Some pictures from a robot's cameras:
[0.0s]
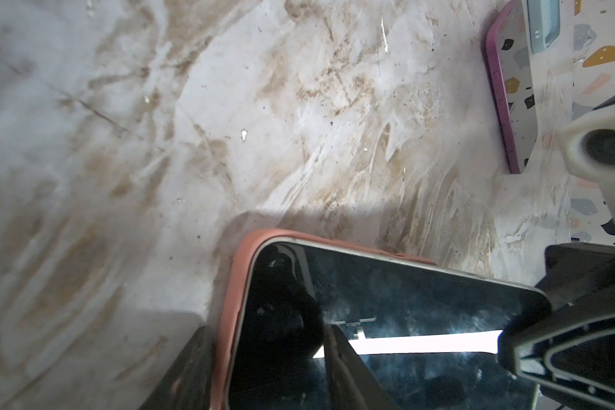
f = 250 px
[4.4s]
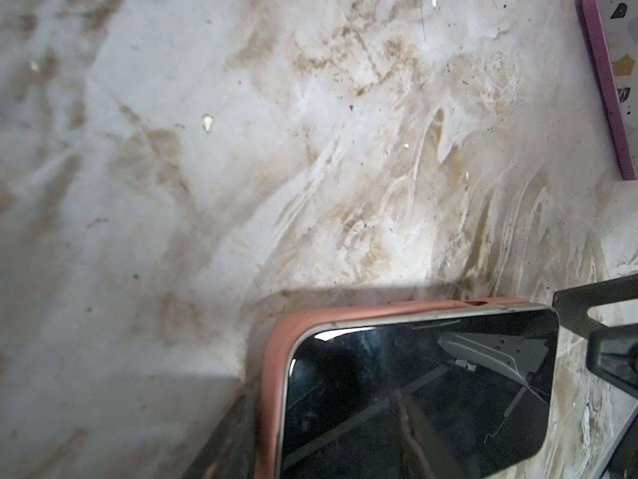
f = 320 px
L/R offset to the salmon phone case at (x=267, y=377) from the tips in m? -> Left: 0.017 m.
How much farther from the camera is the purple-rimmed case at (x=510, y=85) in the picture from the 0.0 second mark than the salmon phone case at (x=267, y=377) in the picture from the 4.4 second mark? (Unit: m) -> 0.129 m.
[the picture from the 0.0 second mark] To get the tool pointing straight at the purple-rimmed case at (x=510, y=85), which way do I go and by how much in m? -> Right: 0.219 m and up: 0.076 m.
